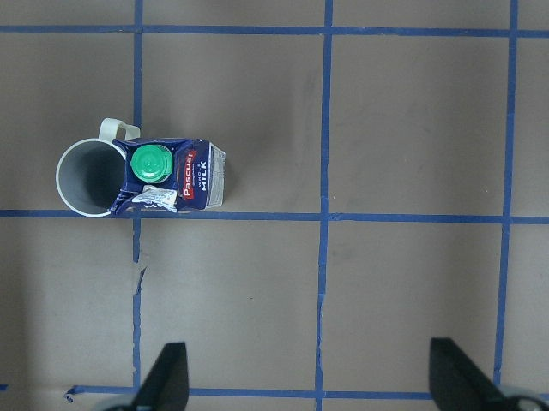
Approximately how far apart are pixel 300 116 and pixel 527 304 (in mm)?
391

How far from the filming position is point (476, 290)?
52.7cm

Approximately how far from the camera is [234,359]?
53.5 cm

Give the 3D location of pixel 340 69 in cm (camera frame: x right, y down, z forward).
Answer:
(8.2, -17.5, 51.2)

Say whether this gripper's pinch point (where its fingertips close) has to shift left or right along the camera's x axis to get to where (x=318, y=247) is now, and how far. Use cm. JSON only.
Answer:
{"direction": "right", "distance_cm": 4.4}

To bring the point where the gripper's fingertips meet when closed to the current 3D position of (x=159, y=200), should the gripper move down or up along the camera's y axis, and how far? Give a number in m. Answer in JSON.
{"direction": "up", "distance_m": 0.061}

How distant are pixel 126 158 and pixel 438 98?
391 millimetres

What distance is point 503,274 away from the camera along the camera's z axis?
20.70 inches

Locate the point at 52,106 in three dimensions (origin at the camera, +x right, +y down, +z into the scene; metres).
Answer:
(-0.291, -0.129, 0.518)

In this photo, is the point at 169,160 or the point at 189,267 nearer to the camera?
the point at 169,160

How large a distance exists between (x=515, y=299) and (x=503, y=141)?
20.9 centimetres

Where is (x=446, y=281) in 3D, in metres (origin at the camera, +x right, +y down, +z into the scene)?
(0.225, 0.100, 0.527)

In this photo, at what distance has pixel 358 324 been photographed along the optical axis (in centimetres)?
53.1

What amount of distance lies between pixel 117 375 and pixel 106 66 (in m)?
0.411

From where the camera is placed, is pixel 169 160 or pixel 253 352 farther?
pixel 253 352

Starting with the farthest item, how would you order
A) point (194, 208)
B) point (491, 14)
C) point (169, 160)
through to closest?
point (491, 14), point (194, 208), point (169, 160)

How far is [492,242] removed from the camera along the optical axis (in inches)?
20.60

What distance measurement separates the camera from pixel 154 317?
53.3 cm

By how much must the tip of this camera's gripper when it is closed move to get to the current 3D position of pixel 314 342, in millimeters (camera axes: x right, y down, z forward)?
(39, 125, 373)

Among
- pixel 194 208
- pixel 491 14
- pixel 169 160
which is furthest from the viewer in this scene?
pixel 491 14

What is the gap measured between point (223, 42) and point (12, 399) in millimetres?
560

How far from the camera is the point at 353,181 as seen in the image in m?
0.520

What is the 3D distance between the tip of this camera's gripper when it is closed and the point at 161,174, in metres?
0.215

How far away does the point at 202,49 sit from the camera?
1.680 feet

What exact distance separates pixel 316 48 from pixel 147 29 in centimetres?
21.8

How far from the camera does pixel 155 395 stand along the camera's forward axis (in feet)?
0.363
